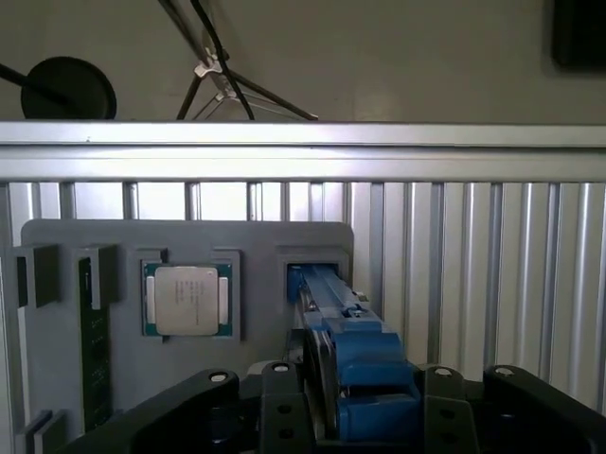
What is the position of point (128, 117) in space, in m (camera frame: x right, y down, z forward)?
(-0.481, -0.317, 1.029)

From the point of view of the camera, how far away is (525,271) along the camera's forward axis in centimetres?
25.5

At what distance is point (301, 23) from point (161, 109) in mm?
455

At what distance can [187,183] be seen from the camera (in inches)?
9.57

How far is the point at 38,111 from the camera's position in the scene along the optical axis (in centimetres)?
99.4

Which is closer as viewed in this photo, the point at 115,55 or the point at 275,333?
the point at 275,333

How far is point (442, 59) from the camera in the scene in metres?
1.057

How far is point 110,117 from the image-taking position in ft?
3.311

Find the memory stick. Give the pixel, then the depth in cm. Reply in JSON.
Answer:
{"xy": [93, 351], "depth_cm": 22.5}

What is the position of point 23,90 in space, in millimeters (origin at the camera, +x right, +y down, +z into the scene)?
(-744, -379, 987)

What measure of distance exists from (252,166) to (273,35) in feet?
3.059

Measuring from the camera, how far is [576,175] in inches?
10.00

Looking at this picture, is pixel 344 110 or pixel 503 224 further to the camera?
pixel 344 110

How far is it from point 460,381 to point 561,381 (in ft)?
0.705

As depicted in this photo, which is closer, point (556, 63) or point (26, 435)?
point (26, 435)

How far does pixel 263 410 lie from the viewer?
0.088m

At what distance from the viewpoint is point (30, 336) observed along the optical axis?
239 millimetres

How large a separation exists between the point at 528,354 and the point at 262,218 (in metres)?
0.206
